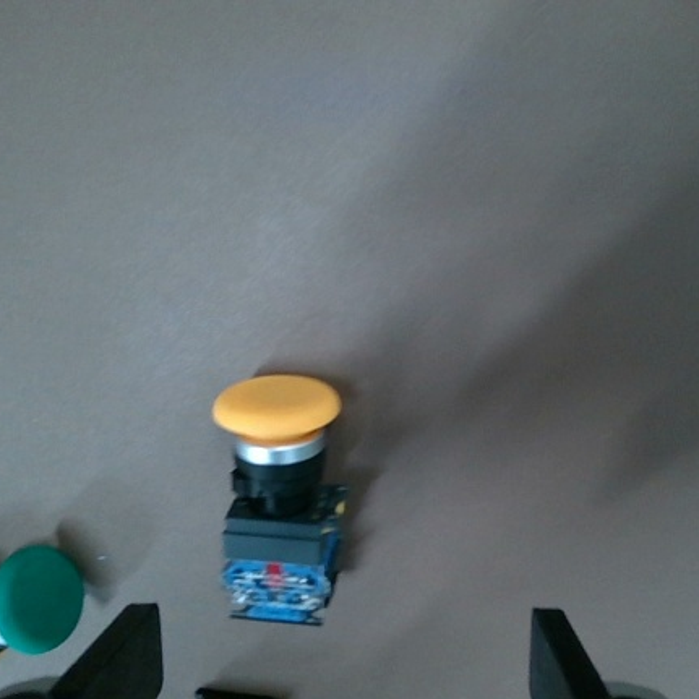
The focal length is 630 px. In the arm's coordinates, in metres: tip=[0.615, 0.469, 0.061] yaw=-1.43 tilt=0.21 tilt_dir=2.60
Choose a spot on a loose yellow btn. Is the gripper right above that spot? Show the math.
Loose yellow btn: pixel (279, 487)
Spot straight below the gripper: (385, 508)
Gap right in the image ≈ -0.027 m
Gap up in the image ≈ 0.022 m
Image right, in the arm's axes = (cos(yaw), sin(yaw)) = (cos(-1.43), sin(-1.43)) = (0.140, -0.990)
Image up, in the arm's axes = (-sin(yaw), cos(yaw)) = (0.990, 0.140)
Move = gap right × image right + gap up × image up = -0.027 × (0.140, -0.990) + 0.022 × (0.990, 0.140) = (0.018, 0.030) m
Goal = tip + move = (0.615, 0.469) + (0.018, 0.030) = (0.633, 0.499) m
Distance to move = √(0.018² + 0.030²) = 0.035 m
Lined up (within 0.02 m)? 0.035 ≥ 0.02, so no
